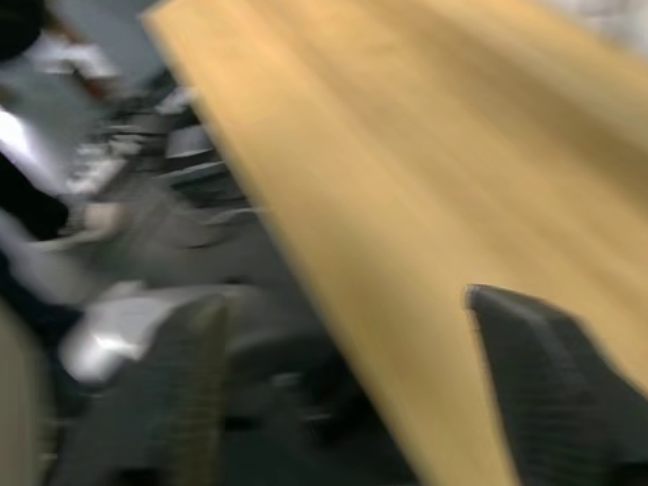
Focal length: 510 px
The spot at column 461, row 155 is at a depth of 38.5 cm.
The estimated depth of the spot at column 185, row 51 from the camera is 57.0 cm.
The depth of the spot at column 415, row 439 is 29.4 cm.
